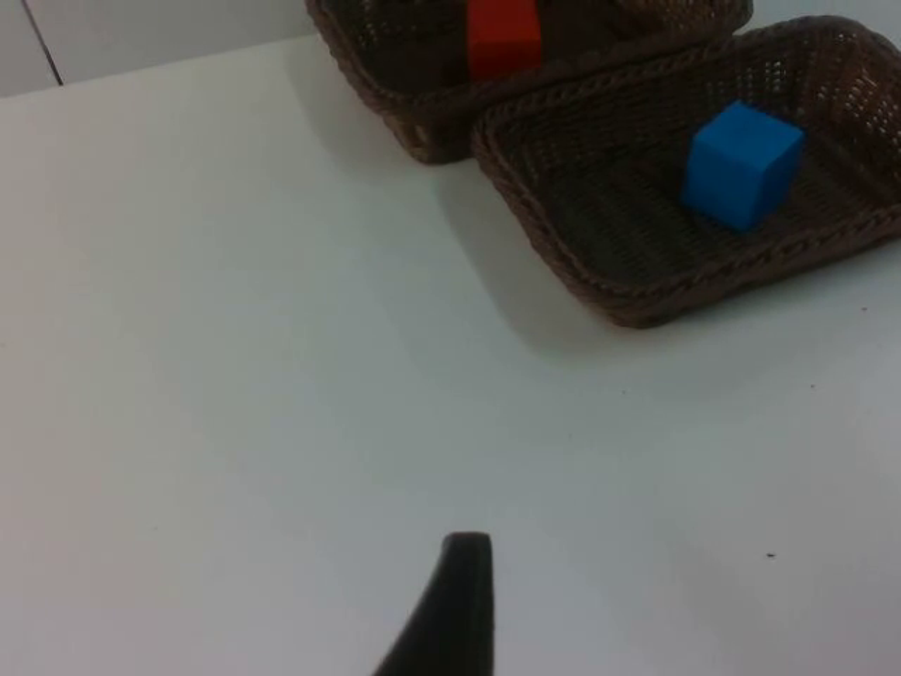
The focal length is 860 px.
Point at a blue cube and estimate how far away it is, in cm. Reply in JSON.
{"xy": [746, 154], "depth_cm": 51.6}
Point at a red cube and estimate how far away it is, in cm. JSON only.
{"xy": [504, 28], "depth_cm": 60.5}
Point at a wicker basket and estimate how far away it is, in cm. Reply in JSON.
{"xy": [586, 168], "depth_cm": 58.8}
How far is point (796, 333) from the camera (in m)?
0.510
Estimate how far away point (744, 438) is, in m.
0.465
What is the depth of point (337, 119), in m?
0.663
